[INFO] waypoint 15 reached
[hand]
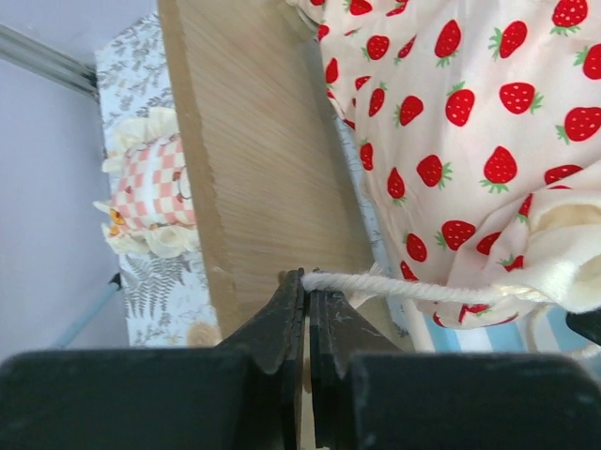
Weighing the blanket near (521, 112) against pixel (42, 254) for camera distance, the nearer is the blanket near (521, 112).
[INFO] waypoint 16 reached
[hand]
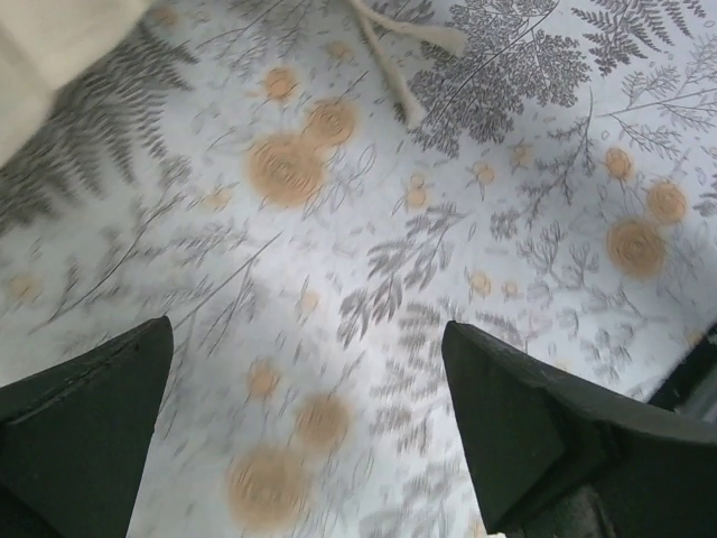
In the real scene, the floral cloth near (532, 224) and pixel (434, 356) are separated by 10.3 cm, point to point.
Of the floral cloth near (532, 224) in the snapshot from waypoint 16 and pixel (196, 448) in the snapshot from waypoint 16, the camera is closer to pixel (196, 448) in the snapshot from waypoint 16.
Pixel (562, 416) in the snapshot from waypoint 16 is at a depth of 8.3 cm.
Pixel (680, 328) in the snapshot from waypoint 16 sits 30.6 cm from the camera.
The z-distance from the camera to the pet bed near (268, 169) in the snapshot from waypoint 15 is 22.2 cm.
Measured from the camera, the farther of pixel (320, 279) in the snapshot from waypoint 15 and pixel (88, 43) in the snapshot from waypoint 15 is pixel (88, 43) in the snapshot from waypoint 15.
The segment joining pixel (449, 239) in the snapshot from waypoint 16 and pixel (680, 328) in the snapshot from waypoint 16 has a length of 15.2 cm.
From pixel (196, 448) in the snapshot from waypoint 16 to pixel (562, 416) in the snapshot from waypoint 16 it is 20.0 cm.
